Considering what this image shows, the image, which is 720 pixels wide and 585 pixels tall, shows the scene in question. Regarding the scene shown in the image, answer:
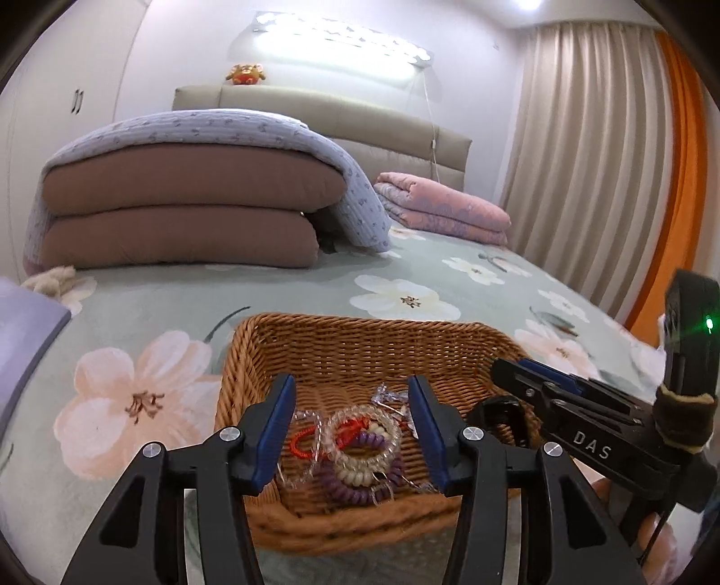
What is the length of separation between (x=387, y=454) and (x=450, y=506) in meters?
0.056

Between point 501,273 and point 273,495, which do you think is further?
point 501,273

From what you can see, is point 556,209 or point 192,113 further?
point 556,209

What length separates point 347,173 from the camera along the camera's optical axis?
0.491m

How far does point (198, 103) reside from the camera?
40.08 inches

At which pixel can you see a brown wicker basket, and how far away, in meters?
(360, 335), 0.260 meters

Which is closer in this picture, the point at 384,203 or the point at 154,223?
the point at 154,223

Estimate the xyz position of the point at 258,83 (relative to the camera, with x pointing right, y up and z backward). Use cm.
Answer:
(-57.1, 133.7, -117.2)

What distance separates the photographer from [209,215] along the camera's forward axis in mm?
416

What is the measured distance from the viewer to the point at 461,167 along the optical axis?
1669mm

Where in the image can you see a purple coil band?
(360, 492)

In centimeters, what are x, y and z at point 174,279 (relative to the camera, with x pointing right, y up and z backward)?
(-29.4, 4.6, -38.5)

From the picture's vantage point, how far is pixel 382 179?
1.401 metres

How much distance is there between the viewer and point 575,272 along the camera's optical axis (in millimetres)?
1318

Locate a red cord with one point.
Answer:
(302, 443)

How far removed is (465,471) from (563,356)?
0.496m

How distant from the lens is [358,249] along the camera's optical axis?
68.9 cm

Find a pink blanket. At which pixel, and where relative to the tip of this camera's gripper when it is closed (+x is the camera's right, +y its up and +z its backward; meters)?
(441, 207), offset (0.377, 0.469, -0.978)

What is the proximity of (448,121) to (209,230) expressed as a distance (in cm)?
193.8

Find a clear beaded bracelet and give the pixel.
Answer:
[365,434]

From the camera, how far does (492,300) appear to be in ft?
1.867

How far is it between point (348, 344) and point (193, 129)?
0.439 m
